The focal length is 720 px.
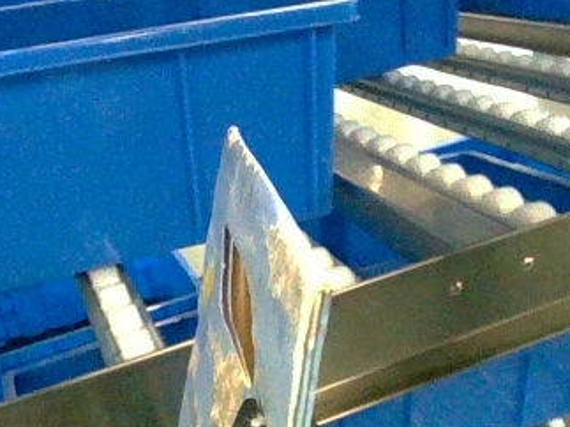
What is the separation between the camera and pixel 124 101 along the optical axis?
504mm

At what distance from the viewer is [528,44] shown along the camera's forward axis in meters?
1.046

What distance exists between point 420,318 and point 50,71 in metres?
0.298

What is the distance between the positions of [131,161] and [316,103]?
0.149m

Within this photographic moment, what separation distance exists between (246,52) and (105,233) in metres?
0.171

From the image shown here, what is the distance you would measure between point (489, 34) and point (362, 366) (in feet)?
2.517

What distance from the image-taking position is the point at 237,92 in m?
0.535

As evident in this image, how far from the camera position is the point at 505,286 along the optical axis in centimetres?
51.0

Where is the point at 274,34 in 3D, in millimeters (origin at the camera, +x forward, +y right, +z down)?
(529, -9, -129)

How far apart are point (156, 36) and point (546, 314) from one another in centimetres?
33.7

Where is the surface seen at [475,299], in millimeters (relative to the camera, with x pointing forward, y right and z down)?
(503, 129, 59)

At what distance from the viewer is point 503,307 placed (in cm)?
51.4

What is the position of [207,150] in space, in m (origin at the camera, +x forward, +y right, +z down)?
(0.543, -0.059, -0.047)

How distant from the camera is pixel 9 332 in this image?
127.1cm

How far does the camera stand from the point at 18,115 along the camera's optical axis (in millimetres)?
477

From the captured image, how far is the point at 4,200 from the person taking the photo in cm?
49.6

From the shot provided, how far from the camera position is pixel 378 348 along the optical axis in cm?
47.9
